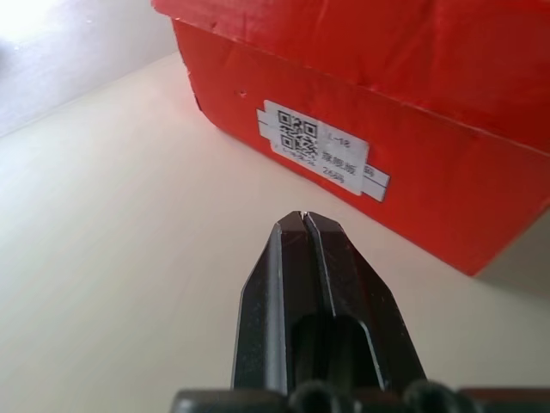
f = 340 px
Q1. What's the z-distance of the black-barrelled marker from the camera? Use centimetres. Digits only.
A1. can't see any black-barrelled marker

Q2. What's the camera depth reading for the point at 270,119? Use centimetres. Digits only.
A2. 13.3

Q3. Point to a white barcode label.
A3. 316,153

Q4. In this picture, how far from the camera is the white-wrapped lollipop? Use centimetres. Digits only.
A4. white-wrapped lollipop not found

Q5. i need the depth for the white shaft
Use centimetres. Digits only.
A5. not in this picture

